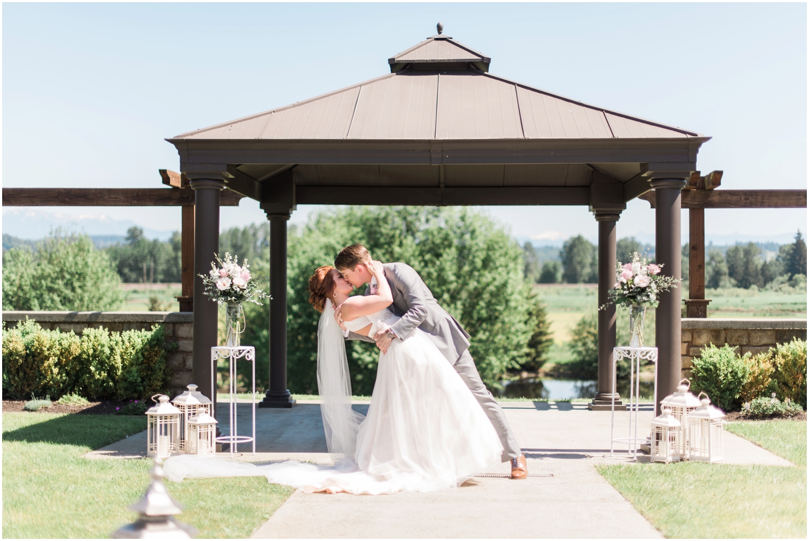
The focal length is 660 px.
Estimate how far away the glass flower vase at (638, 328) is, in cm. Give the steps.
Opposite edges: (638, 305), (636, 347)
Real size ~ 38.1 cm
Size in the image = sqrt((638 - 636)**2 + (347 - 305)**2) = 42 px
Depth = focal length * real size / size in the image = 660 * 38.1 / 42 = 598.7 cm
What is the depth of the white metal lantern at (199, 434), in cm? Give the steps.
Opposite edges: (203, 407), (200, 455)
Real size ~ 42.5 cm
Size in the image = sqrt((203 - 200)**2 + (455 - 407)**2) = 48 px
Depth = focal length * real size / size in the image = 660 * 42.5 / 48 = 584.4 cm
